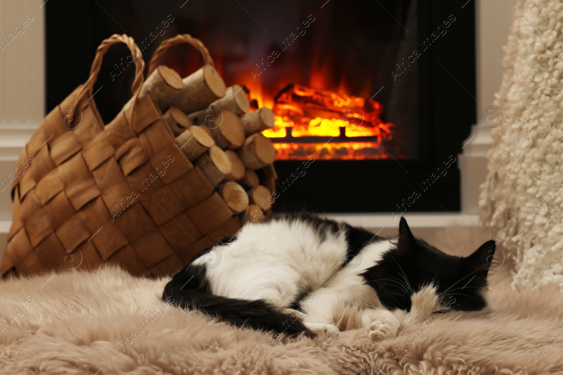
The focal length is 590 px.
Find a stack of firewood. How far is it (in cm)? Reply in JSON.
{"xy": [220, 136], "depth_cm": 98.7}
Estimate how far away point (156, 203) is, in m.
0.916
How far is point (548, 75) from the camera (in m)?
0.853
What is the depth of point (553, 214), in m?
0.829
